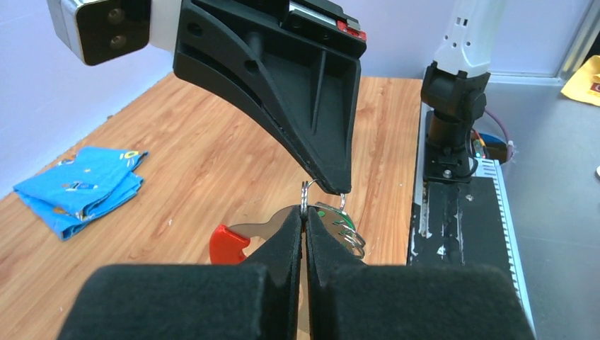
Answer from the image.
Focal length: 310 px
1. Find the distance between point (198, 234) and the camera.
Estimated at 45.3 centimeters.
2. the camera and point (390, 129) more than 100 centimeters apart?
no
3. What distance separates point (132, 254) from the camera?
Point (132, 254) sits about 43.7 centimeters away.
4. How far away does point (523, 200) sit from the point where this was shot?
I'd say 44.2 centimeters.
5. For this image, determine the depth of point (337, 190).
Roughly 16.0 centimeters from the viewpoint.
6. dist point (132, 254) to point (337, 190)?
They're about 39.9 centimeters apart.
